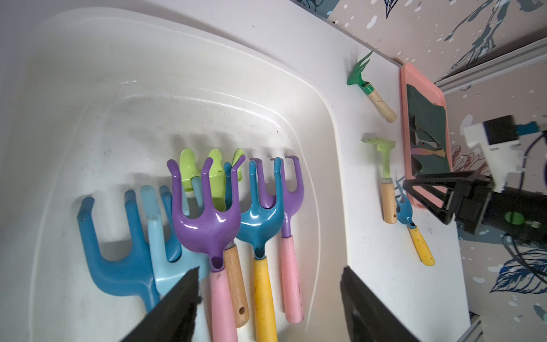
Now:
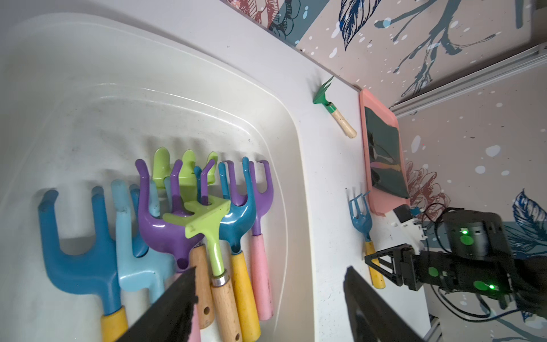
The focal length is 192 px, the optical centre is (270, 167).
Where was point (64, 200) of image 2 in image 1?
[101, 205]
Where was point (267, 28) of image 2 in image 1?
[295, 0]
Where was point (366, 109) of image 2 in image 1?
[408, 86]
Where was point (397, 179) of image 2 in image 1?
[441, 166]
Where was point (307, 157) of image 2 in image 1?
[340, 146]
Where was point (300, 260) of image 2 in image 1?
[334, 264]
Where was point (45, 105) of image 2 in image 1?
[74, 110]
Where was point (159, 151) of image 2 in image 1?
[185, 152]
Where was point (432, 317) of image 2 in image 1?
[473, 314]
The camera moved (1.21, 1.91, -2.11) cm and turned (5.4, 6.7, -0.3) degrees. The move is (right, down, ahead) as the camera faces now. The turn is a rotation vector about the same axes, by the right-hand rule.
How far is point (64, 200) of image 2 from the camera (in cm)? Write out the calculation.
In image 1: (101, 205)
Lens distortion: small
Corrected for the turn = (101, 205) rotated by (-5.4, -6.7, 0.3) degrees = (51, 229)
Shift in y = 229 - 200 = 29 px
Pixels from centre = 229 - 167 = 62 px
Depth = (focal length × move down - pixels from centre × move ahead) / shift = (192 × 1.91 - 62 × (-2.11)) / 29 = (366.72 - (-130.82)) / 29 = 497.54 / 29 = 17.2 cm
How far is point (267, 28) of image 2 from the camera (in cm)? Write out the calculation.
In image 1: (295, 0)
Lens distortion: small, but non-square pixels can throw off triangulation
Estimated depth ≈ 43.6 cm
